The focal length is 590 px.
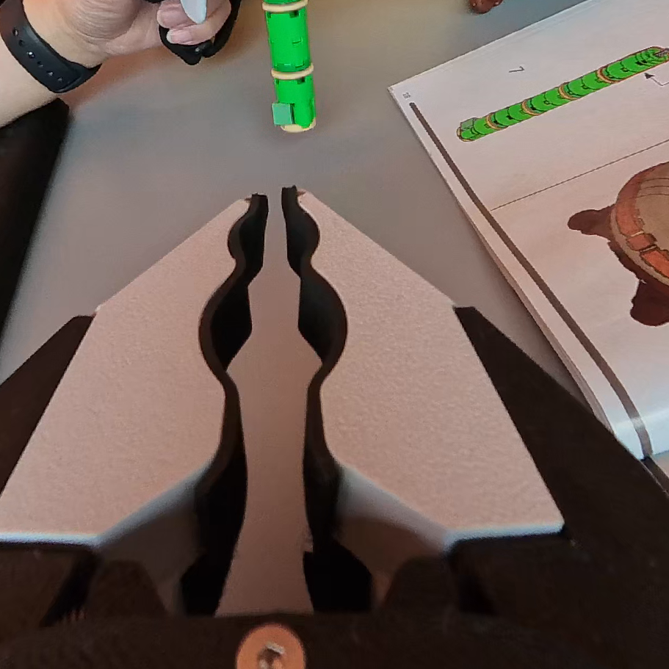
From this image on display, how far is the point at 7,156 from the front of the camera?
0.315m

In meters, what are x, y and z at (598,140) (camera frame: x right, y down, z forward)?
(0.094, -0.072, 0.214)

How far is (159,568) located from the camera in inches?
2.90

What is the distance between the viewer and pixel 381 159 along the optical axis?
9.70 inches

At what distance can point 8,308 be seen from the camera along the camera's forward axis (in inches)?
10.54

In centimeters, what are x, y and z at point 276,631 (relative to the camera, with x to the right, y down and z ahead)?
(-0.6, 2.6, 5.7)

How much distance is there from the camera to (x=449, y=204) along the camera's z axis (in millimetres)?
221

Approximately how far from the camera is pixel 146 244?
26.4 centimetres

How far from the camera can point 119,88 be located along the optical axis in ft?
1.210

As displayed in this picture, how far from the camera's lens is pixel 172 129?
31.6 centimetres

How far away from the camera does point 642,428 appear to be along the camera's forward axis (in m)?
0.151
